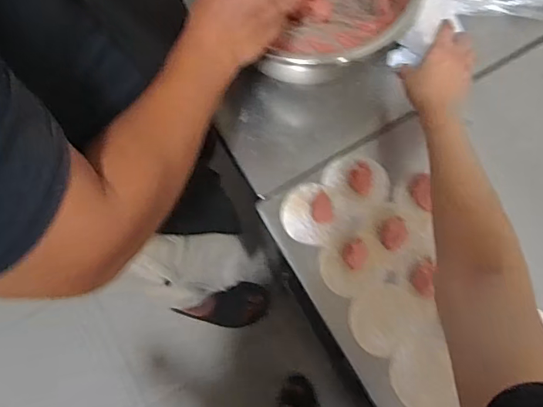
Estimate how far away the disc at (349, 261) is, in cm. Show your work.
Endpoints: (324, 283), (383, 248)
Physical size ≈ 8.6 cm
Apparent size = √((383 − 324)² + (283 − 248)²) = 69 px
Focal length ≈ 470 px
Distance = focal length × physical size / apparent size = 470 × 8.6 / 69 = 58.6 cm
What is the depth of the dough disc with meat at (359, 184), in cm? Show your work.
Endpoints: (320, 182), (389, 182)
Physical size ≈ 9.2 cm
Apparent size = 389 − 320 = 69 px
Distance = focal length × physical size / apparent size = 470 × 9.2 / 69 = 62.7 cm
